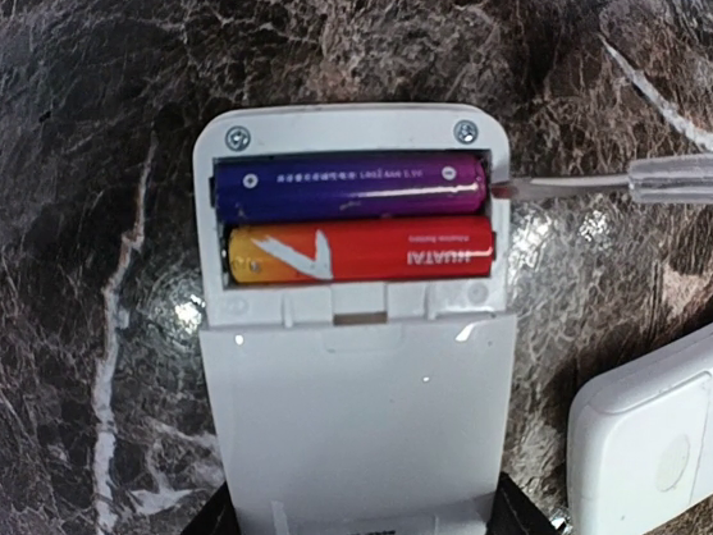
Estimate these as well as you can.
The spot at pixel (50, 456) farther than the spot at pixel (538, 534) by?
2.8 cm
Please report the distance between the lens and the spot at pixel (649, 44).
7.6 cm
Is the spot at pixel (407, 503) less than 5 cm out from the lens?
no
Range to the spot at pixel (661, 434)?
7.8 cm
Let me know the depth of the spot at pixel (240, 463).
7.4 cm
